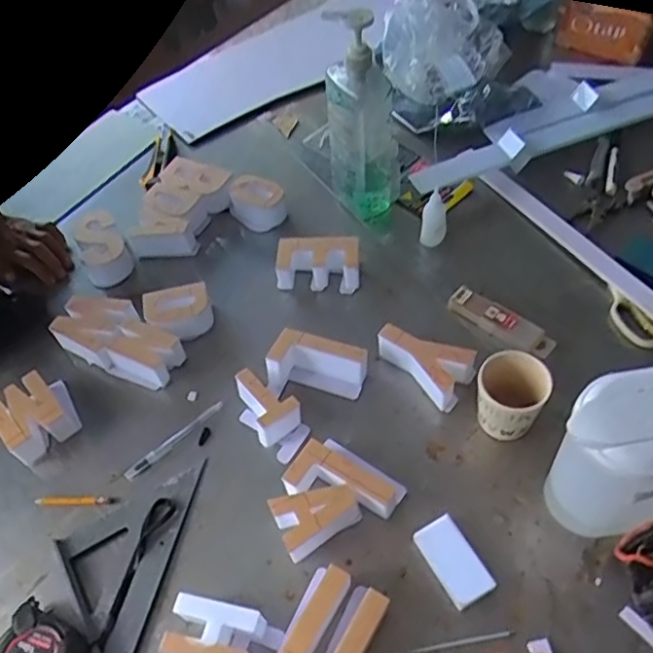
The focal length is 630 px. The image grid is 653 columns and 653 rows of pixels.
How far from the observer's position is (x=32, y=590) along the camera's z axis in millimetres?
662

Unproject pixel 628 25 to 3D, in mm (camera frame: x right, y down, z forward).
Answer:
(567, -565, 1189)

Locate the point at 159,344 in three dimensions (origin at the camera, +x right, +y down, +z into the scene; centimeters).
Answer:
(-21.3, 2.2, 79.9)

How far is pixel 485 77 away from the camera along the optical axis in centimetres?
116.5

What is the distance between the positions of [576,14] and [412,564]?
1.201 metres

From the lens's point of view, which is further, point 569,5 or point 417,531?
point 569,5

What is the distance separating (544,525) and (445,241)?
430 millimetres

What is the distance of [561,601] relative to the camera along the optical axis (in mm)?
608

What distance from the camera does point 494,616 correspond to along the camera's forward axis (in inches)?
23.71

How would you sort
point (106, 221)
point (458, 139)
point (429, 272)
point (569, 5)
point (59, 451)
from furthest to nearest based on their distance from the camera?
1. point (569, 5)
2. point (458, 139)
3. point (106, 221)
4. point (429, 272)
5. point (59, 451)

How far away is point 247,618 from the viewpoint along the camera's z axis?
0.587 metres

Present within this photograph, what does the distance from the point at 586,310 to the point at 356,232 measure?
37.1cm

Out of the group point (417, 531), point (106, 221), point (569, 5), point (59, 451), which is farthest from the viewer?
point (569, 5)

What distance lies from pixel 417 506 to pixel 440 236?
0.409 meters

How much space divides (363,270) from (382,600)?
48.7 centimetres

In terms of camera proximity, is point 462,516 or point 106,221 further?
point 106,221

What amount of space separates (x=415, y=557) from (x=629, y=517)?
0.687 feet

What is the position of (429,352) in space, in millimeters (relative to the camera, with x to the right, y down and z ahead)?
(123, 31, 748)

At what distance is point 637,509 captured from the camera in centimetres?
56.3

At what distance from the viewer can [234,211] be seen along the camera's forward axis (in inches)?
39.68

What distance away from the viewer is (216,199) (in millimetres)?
1000

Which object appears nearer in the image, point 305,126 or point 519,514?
point 519,514

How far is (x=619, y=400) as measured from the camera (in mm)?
532
